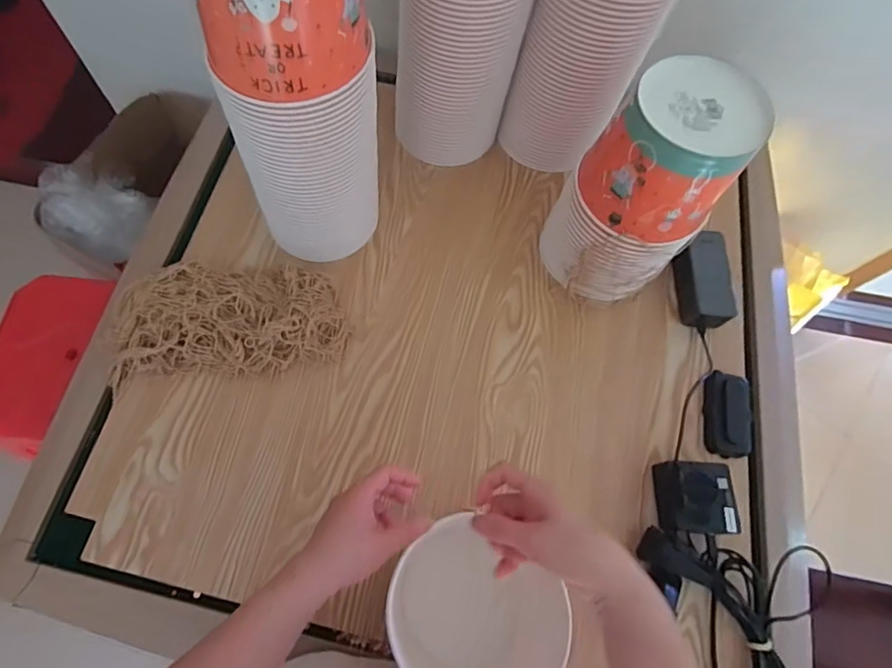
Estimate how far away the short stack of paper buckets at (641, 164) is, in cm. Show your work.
Edge pixels: (736, 68), (570, 292)
True size ≈ 33.7 cm
Size in the image = √((736 - 570)² + (292 - 68)²) = 279 px
Focal length ≈ 510 px
Depth = focal length × true size / size in the image = 510 × 33.7 / 279 = 61.6 cm
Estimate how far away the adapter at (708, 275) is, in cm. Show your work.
Edge pixels: (700, 231), (718, 328)
True size ≈ 13.6 cm
Size in the image = √((718 - 700)² + (328 - 231)²) = 99 px
Depth = focal length × true size / size in the image = 510 × 13.6 / 99 = 70.1 cm
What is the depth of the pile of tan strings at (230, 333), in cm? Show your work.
Edge pixels: (115, 333), (344, 312)
True size ≈ 30.3 cm
Size in the image = √((344 - 115)² + (333 - 312)²) = 230 px
Depth = focal length × true size / size in the image = 510 × 30.3 / 230 = 67.2 cm
